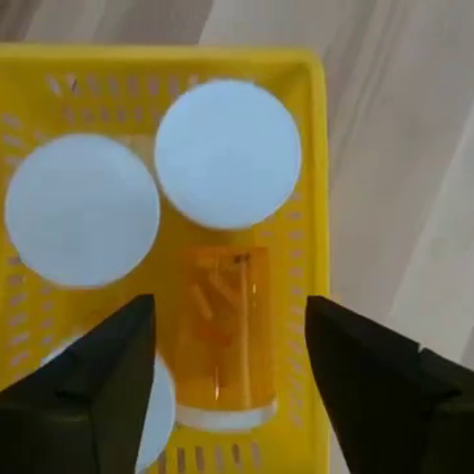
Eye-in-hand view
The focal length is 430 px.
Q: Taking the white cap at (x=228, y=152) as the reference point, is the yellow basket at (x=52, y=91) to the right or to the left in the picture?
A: left
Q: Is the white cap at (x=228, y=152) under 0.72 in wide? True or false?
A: false
